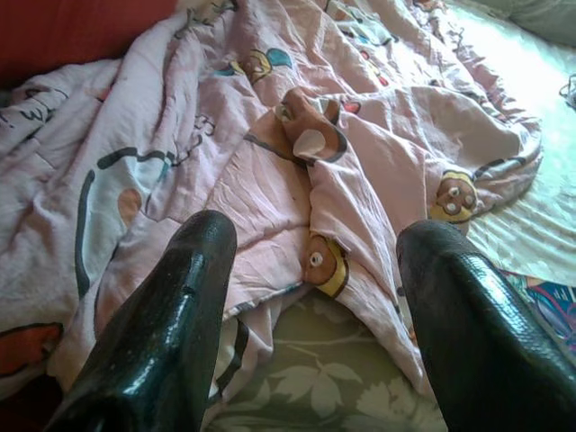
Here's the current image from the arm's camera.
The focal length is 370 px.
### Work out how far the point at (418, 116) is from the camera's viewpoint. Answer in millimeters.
approximately 562 millimeters

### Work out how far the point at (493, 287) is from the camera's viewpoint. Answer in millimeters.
approximately 64 millimeters

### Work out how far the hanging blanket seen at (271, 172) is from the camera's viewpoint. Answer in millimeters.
approximately 416 millimeters

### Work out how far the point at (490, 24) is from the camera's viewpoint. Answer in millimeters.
approximately 1193 millimeters

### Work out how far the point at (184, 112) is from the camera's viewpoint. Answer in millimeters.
approximately 459 millimeters

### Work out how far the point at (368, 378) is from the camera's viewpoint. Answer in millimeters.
approximately 362 millimeters

